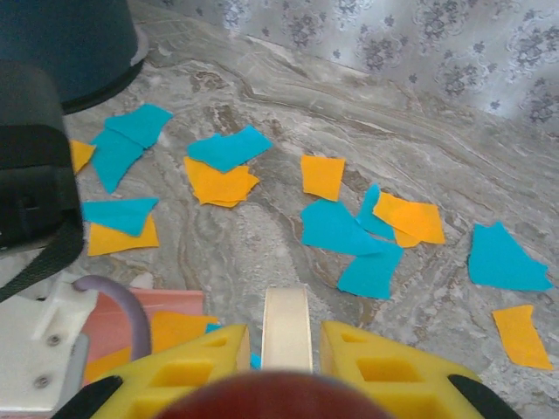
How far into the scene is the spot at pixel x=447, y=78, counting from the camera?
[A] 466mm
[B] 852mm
[A] 466mm

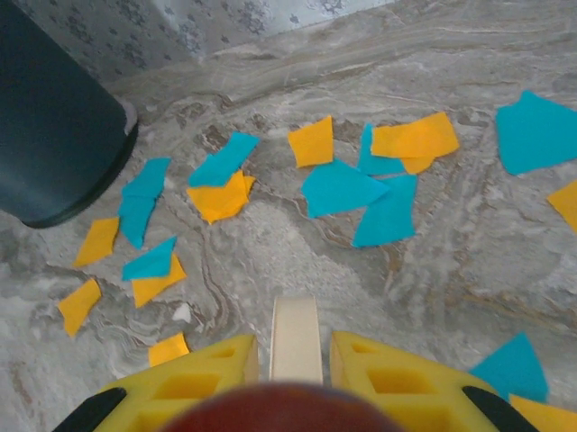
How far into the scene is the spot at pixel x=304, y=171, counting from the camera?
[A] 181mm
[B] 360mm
[B] 360mm

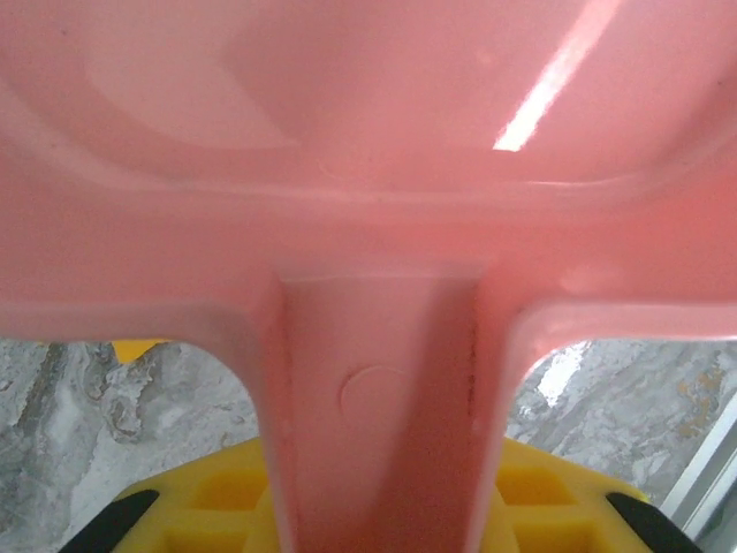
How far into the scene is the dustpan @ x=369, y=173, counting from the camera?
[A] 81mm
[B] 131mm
[A] 81mm

